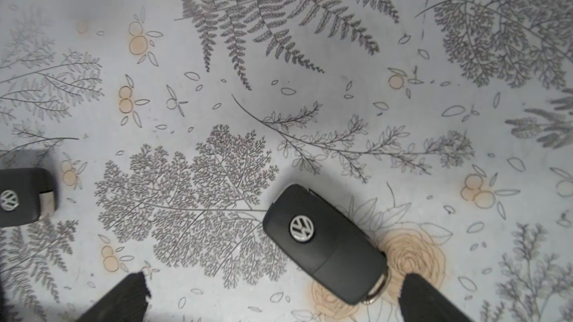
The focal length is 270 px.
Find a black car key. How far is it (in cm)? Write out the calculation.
Location: (329, 247)
Opposite edges: (306, 272), (350, 220)
Apparent span = √((350 - 306)² + (272 - 220)²) = 68 px
Actual span ≈ 3.3 cm
Depth = focal length × actual span / apparent span = 270 × 3.3 / 68 = 13.1 cm
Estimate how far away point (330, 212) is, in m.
0.140
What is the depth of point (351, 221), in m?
0.153
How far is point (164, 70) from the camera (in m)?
0.172
